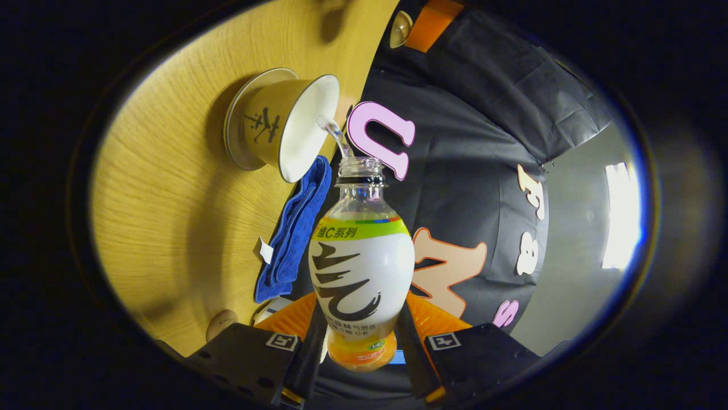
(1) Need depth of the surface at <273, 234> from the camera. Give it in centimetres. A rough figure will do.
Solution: approx. 32 cm
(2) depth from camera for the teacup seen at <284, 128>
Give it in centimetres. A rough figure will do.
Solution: approx. 7 cm
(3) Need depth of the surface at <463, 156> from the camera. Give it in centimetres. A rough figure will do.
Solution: approx. 77 cm
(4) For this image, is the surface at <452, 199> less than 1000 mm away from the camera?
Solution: yes
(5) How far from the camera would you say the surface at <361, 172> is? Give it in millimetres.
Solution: approx. 99 mm
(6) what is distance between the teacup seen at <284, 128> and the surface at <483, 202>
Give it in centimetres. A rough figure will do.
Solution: approx. 83 cm
